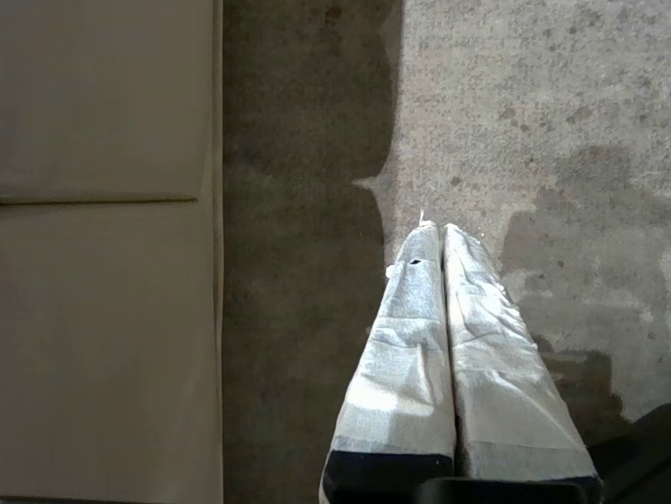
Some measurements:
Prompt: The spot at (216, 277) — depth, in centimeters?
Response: 39.1 centimeters.

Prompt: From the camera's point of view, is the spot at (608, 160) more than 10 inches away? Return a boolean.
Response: True

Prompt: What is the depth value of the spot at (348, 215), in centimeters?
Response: 52.7 centimeters.

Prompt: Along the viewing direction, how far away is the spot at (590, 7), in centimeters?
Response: 46.9 centimeters.

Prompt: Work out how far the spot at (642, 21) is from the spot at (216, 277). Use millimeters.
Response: 465 millimeters.

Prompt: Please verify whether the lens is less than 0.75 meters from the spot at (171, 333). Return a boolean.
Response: True

